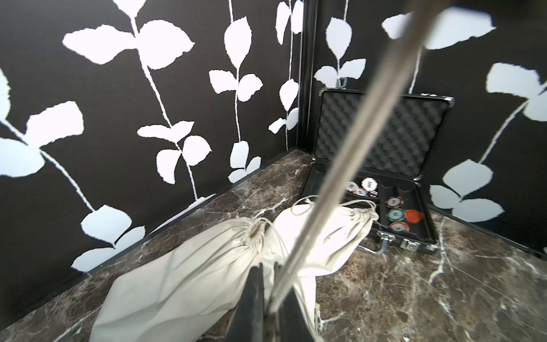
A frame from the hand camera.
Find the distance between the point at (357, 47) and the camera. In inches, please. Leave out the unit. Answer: 21.7
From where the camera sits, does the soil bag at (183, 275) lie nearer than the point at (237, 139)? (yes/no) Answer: yes
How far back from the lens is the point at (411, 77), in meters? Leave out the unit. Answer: 0.488
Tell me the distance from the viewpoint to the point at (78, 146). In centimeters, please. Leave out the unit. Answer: 34.3
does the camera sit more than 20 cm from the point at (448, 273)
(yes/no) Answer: yes
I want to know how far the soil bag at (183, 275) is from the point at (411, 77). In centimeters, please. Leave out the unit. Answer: 64.6
